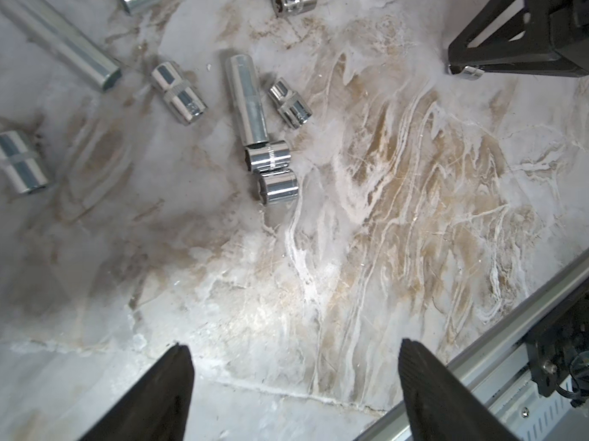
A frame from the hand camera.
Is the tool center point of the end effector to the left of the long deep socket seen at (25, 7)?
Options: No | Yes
No
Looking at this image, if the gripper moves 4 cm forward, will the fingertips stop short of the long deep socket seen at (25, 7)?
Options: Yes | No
Yes
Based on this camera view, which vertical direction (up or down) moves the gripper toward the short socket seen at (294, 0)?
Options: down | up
up
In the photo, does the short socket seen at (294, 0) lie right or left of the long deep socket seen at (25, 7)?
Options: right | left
right
